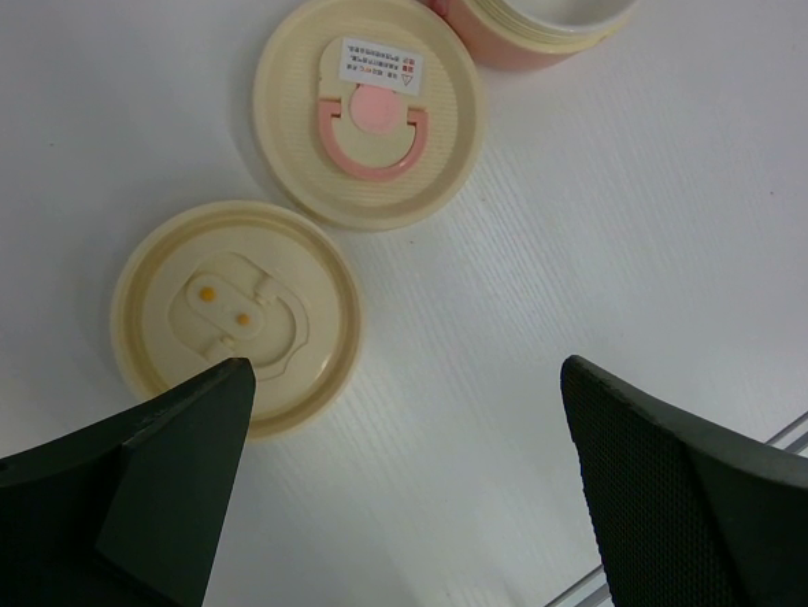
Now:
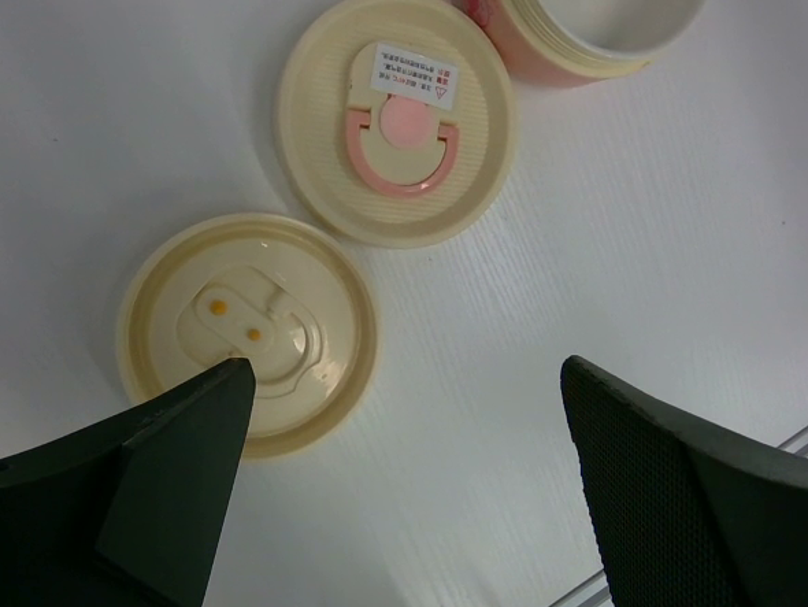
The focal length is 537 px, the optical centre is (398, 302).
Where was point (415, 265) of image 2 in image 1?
[397, 247]
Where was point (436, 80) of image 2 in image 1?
[401, 68]
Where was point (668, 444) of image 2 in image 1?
on the gripper
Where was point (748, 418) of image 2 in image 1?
[756, 393]
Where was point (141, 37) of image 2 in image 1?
[126, 47]
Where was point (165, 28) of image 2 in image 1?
[146, 38]
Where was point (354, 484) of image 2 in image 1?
[350, 467]
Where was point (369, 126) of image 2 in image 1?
[340, 115]
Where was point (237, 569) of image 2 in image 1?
[239, 555]
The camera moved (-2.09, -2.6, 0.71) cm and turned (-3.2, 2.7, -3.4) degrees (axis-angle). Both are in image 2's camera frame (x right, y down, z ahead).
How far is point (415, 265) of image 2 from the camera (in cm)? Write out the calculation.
In image 1: (397, 247)
Lens distortion: small
With the camera's turn undone = (397, 247) rotated by (3.2, -2.7, 3.4) degrees = (376, 216)
Disparity in y = 216 - 265 = -49 px
Pixels from centre = 216 - 302 = -86 px
Depth = (focal length · move down - pixels from centre · move ahead) / disparity = (537 · (-2.6) - (-86) · 0.71) / (-49) = (-1396.2 - (-61.06)) / (-49) = -1335.14 / (-49) = 27.2 cm
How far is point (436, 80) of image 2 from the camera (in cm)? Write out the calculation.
In image 1: (401, 68)
Lens distortion: small
With the camera's turn undone = (401, 68) rotated by (3.2, -2.7, 3.4) degrees = (391, 31)
Disparity in y = 31 - 80 = -49 px
Pixels from centre = 31 - 302 = -271 px
Depth = (focal length · move down - pixels from centre · move ahead) / disparity = (537 · (-2.6) - (-271) · 0.71) / (-49) = (-1396.2 - (-192.41)) / (-49) = -1203.79 / (-49) = 24.6 cm
